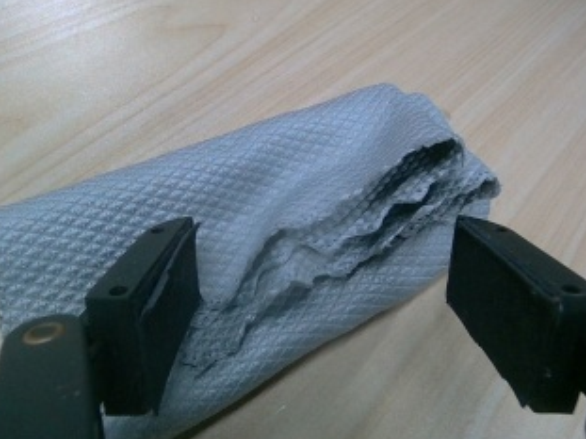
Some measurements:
Distance of the cloth located at x=281, y=198 from the lens in millimetres?
Answer:
116 mm
distance from camera to the spot at x=490, y=104 in millimetres?
Answer:
169 mm
How far does the camera sit from the spot at x=202, y=400 in millimetres?
Answer:
94 mm
